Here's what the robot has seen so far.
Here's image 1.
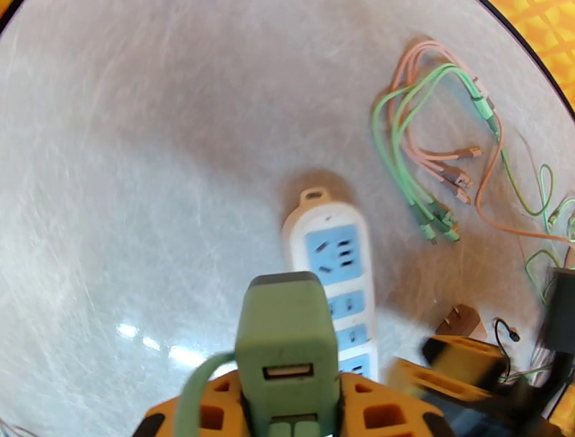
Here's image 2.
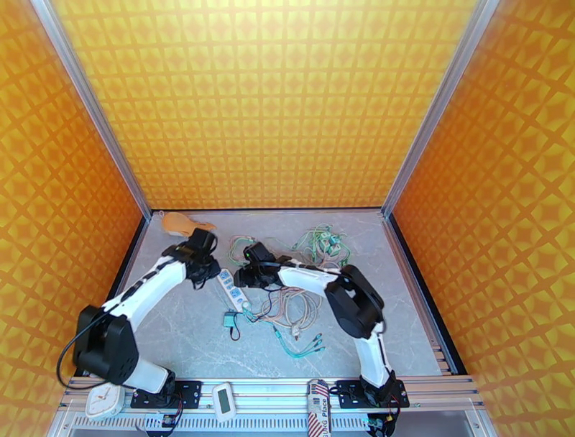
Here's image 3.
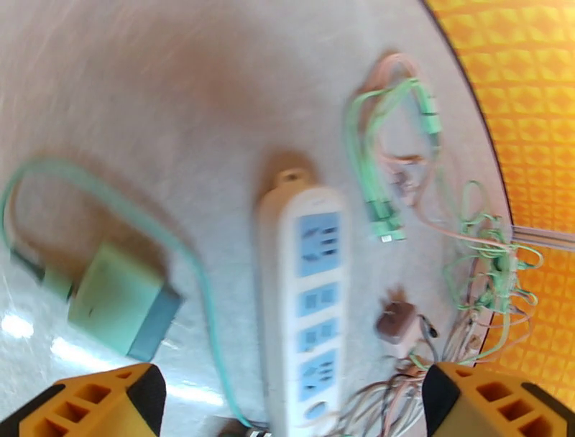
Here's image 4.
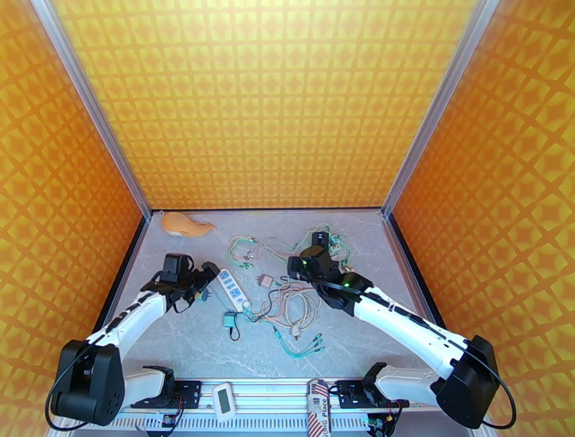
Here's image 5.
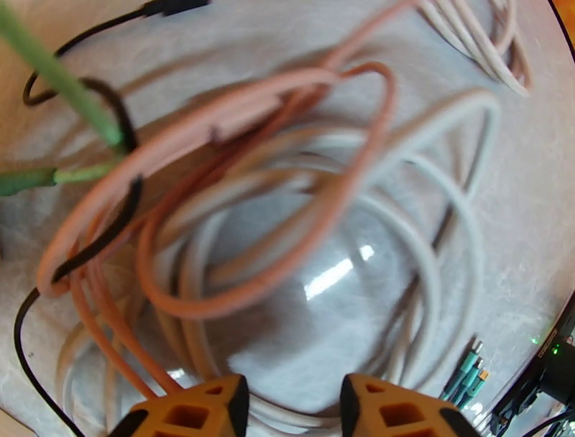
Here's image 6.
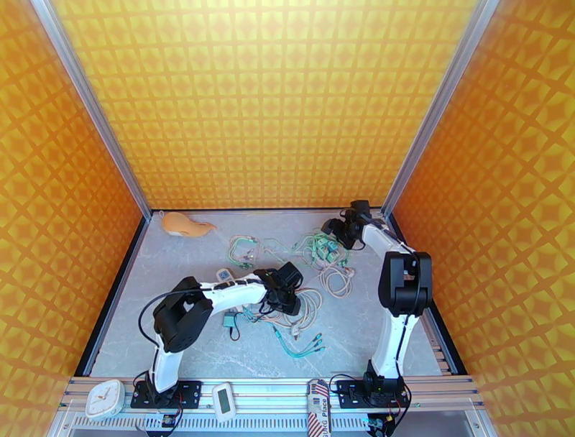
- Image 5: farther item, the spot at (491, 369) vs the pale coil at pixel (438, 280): The spot at (491, 369)
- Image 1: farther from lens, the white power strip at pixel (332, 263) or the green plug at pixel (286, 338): The white power strip
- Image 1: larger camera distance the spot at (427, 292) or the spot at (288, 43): The spot at (427, 292)
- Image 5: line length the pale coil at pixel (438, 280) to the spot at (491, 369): 13.9 centimeters
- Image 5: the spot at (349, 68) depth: 9.9 centimeters
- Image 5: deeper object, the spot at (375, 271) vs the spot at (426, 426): The spot at (375, 271)
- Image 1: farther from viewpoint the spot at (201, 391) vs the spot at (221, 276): The spot at (221, 276)
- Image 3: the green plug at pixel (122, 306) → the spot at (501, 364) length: 87.2 centimeters
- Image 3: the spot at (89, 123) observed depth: 11.1 centimeters
